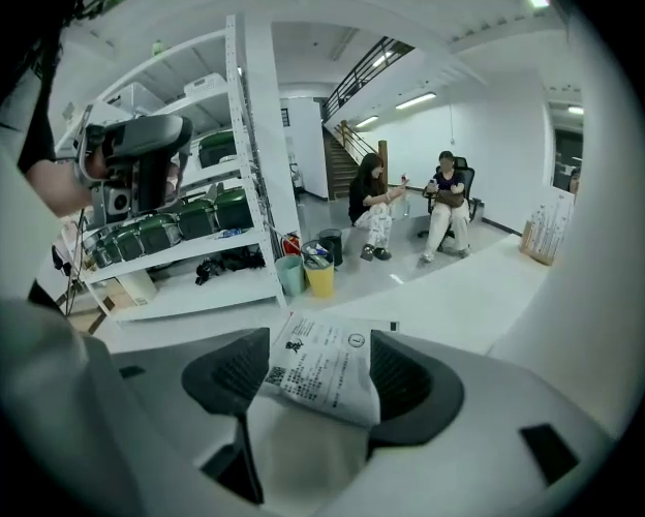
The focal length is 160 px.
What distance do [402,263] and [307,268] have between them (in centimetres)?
107.4

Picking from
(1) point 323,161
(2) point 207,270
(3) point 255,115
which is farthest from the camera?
(1) point 323,161

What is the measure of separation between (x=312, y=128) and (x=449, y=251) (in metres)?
3.522

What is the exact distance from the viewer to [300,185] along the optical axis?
4.969m

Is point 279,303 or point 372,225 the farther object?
point 372,225

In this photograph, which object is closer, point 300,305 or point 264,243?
point 264,243

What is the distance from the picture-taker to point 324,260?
1113 mm

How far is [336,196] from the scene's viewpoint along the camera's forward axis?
3.514 meters

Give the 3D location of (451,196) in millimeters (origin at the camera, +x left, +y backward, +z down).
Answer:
(-1433, -1365, -673)

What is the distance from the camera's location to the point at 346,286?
1.389 metres

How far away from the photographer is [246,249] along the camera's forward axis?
1.418 m

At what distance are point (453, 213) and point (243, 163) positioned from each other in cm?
202.6

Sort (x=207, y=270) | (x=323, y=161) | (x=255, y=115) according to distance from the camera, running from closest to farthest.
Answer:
(x=255, y=115) → (x=207, y=270) → (x=323, y=161)

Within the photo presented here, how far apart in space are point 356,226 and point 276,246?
0.913 m

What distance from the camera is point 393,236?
1952mm

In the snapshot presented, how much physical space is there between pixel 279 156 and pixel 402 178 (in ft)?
14.286

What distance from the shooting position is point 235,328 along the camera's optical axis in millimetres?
1027

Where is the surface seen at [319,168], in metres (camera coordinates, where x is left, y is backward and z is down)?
(0.056, -3.207, -2.048)

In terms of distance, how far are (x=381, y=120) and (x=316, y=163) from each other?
306.0cm

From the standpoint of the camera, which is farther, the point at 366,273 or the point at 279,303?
the point at 366,273

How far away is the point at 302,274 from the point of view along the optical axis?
1263mm

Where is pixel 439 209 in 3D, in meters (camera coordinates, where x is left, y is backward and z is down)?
(-1.305, -1.442, -0.537)

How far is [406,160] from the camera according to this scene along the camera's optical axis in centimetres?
366.6
